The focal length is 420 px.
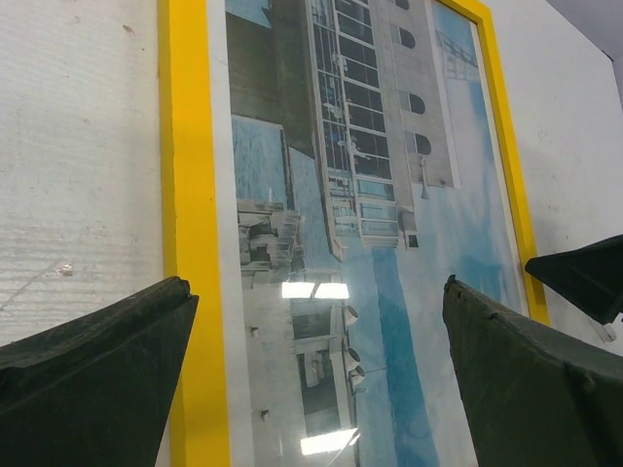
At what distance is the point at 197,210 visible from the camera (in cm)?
20.9

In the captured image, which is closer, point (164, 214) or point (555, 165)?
point (164, 214)

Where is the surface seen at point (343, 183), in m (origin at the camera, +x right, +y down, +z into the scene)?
(0.022, -0.034, 0.283)

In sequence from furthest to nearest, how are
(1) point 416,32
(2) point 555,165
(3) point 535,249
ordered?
(2) point 555,165 > (3) point 535,249 > (1) point 416,32

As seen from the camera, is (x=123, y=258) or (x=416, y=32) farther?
(x=416, y=32)

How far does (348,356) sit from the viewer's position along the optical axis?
10.09 inches

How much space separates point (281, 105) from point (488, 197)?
224mm

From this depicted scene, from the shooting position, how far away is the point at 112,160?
0.673ft

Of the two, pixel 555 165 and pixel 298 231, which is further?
pixel 555 165

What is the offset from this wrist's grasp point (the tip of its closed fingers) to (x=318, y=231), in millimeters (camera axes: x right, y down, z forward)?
(3, -20, 116)

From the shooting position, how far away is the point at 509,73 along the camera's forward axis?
478 mm

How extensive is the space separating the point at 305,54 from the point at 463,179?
0.579ft

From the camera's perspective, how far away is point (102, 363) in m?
0.09

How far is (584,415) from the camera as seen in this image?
0.06 m

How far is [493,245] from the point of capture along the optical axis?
1.221ft

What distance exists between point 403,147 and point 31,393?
293mm

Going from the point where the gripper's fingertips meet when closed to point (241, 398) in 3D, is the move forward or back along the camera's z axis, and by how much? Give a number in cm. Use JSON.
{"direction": "forward", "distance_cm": 6.1}

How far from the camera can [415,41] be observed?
1.187 ft

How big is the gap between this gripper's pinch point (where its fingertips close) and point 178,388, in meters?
0.09

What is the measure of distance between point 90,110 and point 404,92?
23.2 centimetres

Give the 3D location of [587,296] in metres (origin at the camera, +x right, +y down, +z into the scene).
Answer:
(0.225, 0.051, 0.330)

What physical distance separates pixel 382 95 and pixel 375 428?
0.23 m

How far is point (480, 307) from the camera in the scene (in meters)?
0.11

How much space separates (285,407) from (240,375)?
0.03m

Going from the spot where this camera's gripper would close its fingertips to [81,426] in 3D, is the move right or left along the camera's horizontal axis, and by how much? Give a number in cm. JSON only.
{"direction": "left", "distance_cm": 4.8}

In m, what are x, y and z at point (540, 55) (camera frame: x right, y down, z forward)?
(0.305, -0.236, 0.544)

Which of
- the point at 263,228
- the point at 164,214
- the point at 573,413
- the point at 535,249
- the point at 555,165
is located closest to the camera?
the point at 573,413
